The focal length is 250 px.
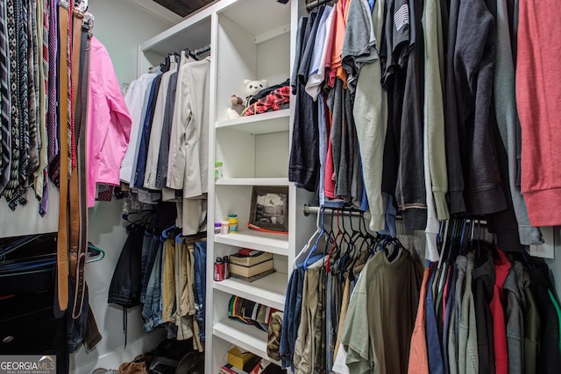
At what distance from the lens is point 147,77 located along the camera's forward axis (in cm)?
155

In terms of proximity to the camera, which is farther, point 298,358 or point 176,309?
point 176,309

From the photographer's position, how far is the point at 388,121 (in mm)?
794

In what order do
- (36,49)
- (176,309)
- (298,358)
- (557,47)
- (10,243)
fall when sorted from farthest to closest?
(176,309) > (10,243) > (298,358) > (36,49) > (557,47)

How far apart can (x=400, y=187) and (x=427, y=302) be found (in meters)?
0.35

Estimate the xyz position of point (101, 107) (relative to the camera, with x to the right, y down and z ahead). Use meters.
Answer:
(-0.82, -0.36, 1.15)

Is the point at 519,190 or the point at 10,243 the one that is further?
the point at 10,243

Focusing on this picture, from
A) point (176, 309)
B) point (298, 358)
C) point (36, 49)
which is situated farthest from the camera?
point (176, 309)

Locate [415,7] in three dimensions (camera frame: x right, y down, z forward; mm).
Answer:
(395, -524, 733)

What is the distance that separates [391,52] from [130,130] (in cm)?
126

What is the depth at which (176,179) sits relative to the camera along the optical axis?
1.30 meters

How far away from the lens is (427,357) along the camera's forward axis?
698 mm

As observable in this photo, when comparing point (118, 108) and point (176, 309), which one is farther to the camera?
point (176, 309)

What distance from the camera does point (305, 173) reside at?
98cm

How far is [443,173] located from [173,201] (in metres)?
1.31

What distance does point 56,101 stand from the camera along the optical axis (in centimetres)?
79

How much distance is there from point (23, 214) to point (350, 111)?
1046 millimetres

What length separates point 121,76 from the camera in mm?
1735

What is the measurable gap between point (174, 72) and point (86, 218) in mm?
954

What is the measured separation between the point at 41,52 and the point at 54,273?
3.22ft

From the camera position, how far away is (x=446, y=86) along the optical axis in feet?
2.26

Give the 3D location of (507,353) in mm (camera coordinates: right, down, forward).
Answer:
(571, 418, 632)

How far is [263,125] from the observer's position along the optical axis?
4.39ft
